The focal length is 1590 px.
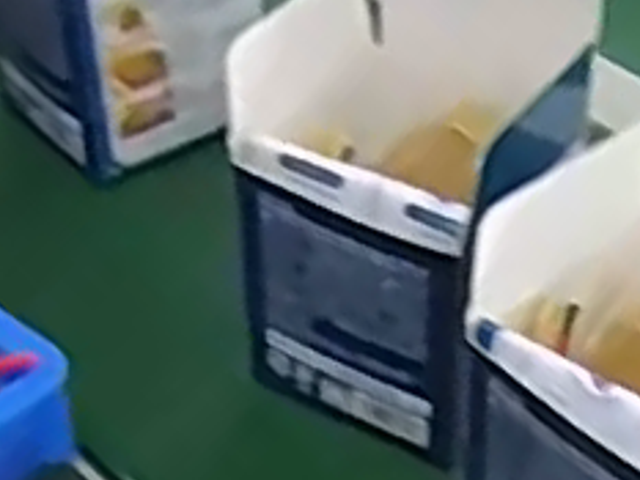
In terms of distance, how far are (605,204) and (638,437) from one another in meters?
0.08

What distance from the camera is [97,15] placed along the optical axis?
0.59 meters

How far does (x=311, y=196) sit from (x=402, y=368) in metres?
0.06

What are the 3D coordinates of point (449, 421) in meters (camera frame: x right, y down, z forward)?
(0.040, 0.057, 0.497)

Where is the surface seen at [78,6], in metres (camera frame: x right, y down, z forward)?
(-0.085, -0.084, 0.590)

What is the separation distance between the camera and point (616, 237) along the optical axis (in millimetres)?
448

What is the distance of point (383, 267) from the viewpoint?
475 millimetres

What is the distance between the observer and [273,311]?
0.52 m

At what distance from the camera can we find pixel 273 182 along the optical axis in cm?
48.7

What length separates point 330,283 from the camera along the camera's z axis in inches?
19.54

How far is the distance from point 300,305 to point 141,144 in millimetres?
160

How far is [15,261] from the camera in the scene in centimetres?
67.5

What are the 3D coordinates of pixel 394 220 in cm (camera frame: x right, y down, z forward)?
(2.2, -0.6, 46.6)

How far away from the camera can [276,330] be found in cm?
52.3

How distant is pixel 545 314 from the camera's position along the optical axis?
1.455 ft

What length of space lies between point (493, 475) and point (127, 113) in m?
0.25
